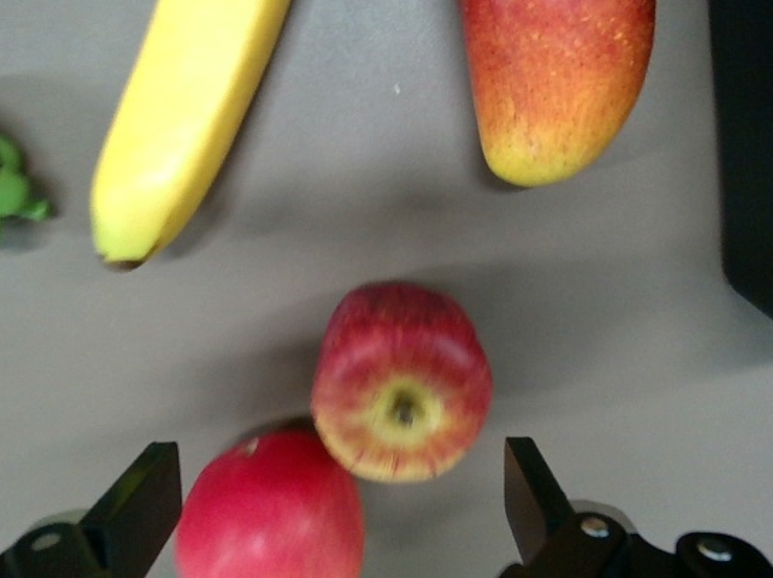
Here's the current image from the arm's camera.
### To pick up the apple @ x=400, y=381, how wide is it across?
Approx. 6.2 cm

### How much distance separates the camera from the apple @ x=400, y=381?
Approx. 18.7 cm

### Tell me how far into the scene the plain red fruit @ x=270, y=510 sits, measured from the camera.
Approx. 20.8 cm

